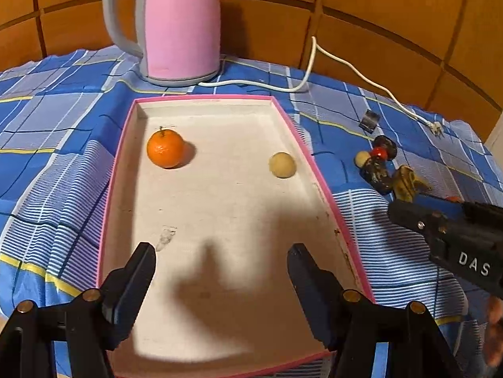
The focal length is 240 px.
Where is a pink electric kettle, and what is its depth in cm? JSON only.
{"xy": [179, 15], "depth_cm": 29.5}
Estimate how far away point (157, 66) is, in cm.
35.5
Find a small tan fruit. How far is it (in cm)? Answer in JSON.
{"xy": [282, 165], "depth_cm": 24.9}
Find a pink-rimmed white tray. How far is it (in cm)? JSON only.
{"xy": [207, 377], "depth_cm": 11.0}
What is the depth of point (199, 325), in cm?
15.0
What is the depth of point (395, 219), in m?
0.144
